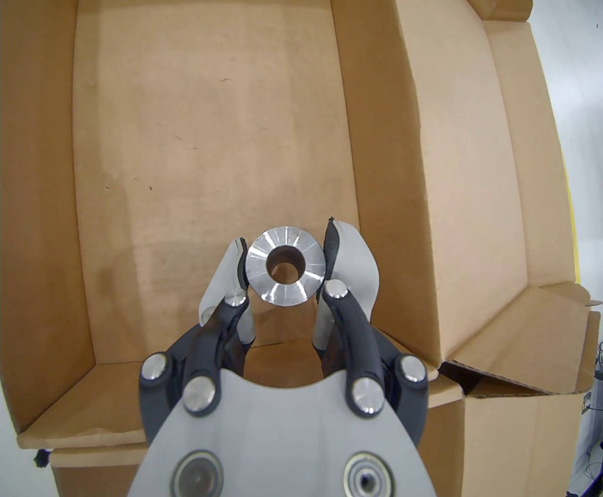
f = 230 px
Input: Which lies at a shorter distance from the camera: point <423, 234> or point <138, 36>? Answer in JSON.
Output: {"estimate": "point <423, 234>"}
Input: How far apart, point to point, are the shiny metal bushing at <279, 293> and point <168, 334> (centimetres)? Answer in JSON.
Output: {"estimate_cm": 10.2}
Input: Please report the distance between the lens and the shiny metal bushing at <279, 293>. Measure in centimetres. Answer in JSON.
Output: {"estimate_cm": 10.9}
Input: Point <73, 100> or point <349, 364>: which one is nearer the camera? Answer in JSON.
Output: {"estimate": "point <349, 364>"}
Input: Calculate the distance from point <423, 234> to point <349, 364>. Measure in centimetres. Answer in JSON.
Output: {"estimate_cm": 8.9}
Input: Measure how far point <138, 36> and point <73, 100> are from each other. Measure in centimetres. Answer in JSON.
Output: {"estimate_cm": 6.7}
